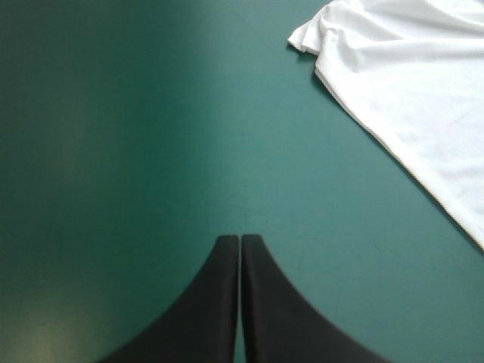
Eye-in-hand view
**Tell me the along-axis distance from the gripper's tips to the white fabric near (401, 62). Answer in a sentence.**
To be level with the white fabric near (401, 62), the gripper must still advance 39.3 cm.

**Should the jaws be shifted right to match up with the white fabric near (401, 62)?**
Yes

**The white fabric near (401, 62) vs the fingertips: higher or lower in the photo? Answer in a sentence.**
In the photo, the white fabric near (401, 62) appears higher than the fingertips.

